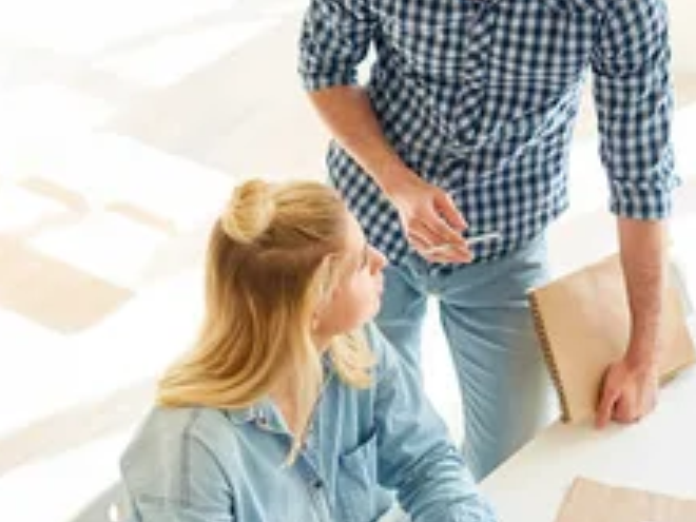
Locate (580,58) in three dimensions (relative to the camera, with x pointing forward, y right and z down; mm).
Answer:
(3418, 323, -281)

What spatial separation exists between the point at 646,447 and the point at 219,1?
334 cm

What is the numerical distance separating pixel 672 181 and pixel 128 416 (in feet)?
5.80

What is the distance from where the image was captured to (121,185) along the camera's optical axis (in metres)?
5.45

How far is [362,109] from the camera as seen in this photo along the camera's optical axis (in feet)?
11.9

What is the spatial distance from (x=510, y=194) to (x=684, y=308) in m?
0.31

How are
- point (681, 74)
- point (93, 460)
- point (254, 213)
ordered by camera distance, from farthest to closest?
1. point (681, 74)
2. point (93, 460)
3. point (254, 213)

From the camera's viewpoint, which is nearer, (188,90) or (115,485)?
(115,485)

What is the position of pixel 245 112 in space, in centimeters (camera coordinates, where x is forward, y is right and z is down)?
(602, -26, -37)

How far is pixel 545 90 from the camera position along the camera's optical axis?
3476mm

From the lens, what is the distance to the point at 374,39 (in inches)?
141

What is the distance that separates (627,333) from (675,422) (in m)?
0.15

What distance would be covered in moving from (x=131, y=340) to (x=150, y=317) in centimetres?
9

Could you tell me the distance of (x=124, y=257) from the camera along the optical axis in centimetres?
543

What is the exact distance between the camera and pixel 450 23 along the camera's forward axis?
342 centimetres

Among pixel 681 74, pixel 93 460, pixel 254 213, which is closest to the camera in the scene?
pixel 254 213

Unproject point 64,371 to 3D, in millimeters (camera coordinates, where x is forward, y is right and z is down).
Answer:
(5066, -595, 232)

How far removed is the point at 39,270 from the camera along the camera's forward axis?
5.40 meters

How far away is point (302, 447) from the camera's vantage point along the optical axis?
124 inches

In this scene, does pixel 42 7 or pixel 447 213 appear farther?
pixel 42 7

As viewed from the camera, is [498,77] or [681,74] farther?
[681,74]

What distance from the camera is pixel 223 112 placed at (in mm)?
6032

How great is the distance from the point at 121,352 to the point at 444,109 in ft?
5.74
